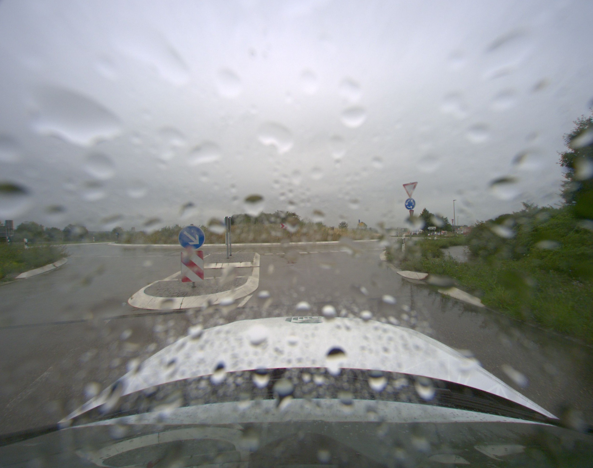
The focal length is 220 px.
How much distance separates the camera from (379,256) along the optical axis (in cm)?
1199

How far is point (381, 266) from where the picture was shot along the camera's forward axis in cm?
894

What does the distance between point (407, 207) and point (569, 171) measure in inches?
215

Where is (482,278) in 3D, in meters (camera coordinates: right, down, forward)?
(4.29, 1.07, 5.24)

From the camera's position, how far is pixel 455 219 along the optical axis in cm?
4064

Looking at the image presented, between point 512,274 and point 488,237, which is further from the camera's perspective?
point 488,237

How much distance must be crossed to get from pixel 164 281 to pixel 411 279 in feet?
22.5

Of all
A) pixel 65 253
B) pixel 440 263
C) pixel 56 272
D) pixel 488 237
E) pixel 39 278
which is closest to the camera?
pixel 440 263

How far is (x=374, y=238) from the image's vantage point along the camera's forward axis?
95.5ft

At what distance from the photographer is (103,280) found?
738cm

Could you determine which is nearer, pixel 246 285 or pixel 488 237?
pixel 246 285

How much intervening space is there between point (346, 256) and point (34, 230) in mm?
67595

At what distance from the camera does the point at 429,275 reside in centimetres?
662

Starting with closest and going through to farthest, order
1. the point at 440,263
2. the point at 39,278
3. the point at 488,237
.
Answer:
the point at 440,263 → the point at 39,278 → the point at 488,237

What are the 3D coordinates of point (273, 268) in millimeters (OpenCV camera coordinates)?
(-1098, 1408, 8941)

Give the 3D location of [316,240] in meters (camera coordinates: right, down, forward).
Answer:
(1.64, 0.79, 23.78)

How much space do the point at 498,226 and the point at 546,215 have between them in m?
3.98

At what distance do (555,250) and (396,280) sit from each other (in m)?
5.11

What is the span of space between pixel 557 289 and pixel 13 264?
1624 centimetres

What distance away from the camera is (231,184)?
5694 mm

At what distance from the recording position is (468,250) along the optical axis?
12.3 m

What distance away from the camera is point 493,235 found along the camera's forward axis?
36.2 ft

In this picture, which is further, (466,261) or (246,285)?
(466,261)
